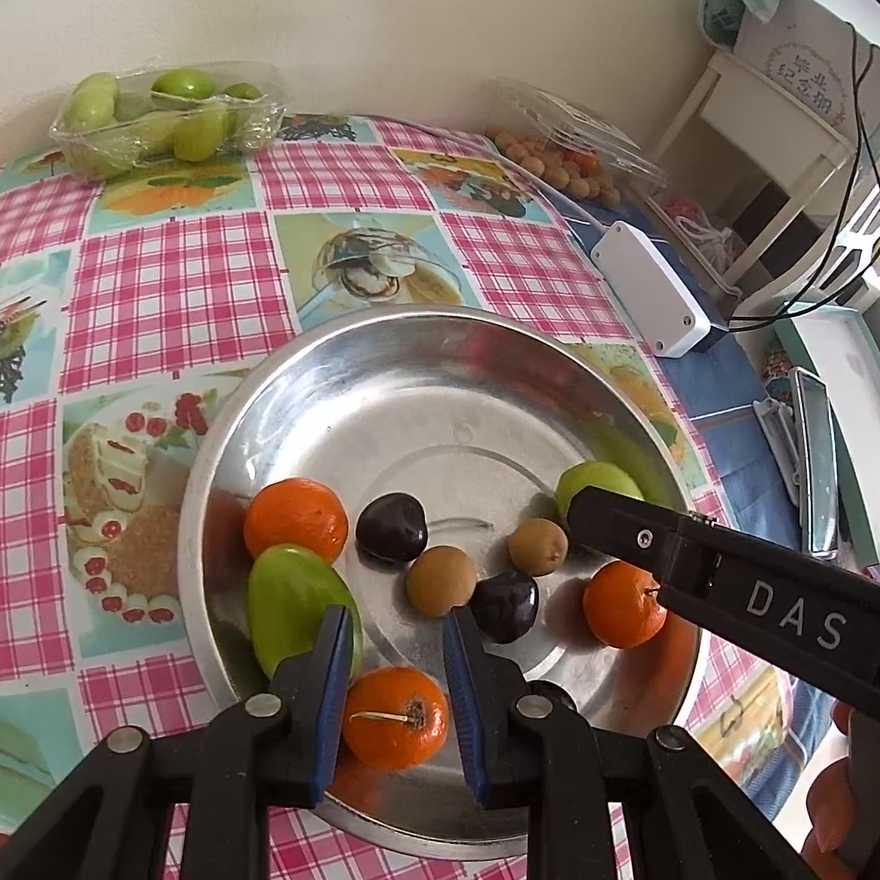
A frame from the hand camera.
Query: For a two-finger grasp, how wide is the small brown fruit @ column 441, row 583, in inches?
Result: 1.1 inches wide.
Query: What distance is the green fruit @ column 290, row 590 from the camera at, in inches?
Result: Approximately 5.2 inches.
Query: depth check: the bowl @ column 461, row 410 vs the small brown fruit @ column 441, row 583, which is farther
Result: the bowl
